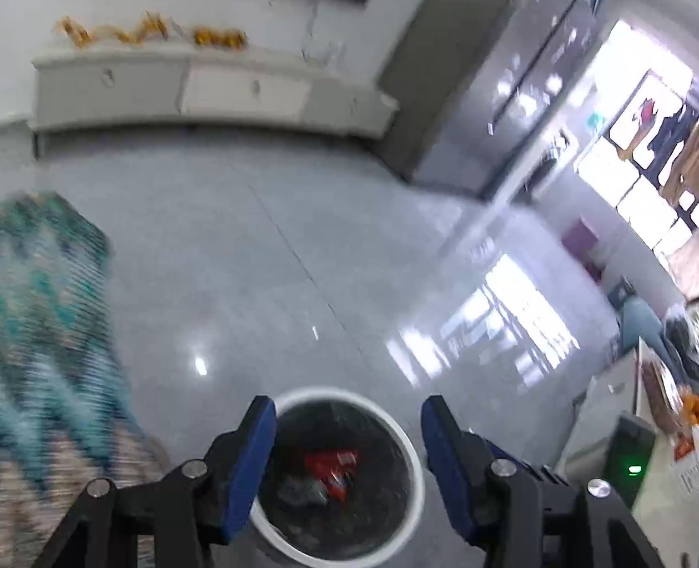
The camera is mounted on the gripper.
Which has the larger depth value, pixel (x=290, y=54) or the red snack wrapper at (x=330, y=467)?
Ranking pixel (x=290, y=54) and the red snack wrapper at (x=330, y=467) by depth, the farther comes out as pixel (x=290, y=54).
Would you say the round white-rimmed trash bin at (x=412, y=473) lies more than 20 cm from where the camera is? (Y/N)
Y
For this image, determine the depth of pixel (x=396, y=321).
Pixel (x=396, y=321) sits 105.9 cm from the camera.
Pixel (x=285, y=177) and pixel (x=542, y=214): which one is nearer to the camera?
Between pixel (x=285, y=177) and pixel (x=542, y=214), the lens is nearest to pixel (x=285, y=177).
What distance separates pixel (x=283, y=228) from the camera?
The estimated depth of pixel (x=283, y=228) from the camera is 113.4 cm.
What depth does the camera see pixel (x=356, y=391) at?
Pixel (x=356, y=391) sits 81.5 cm from the camera.
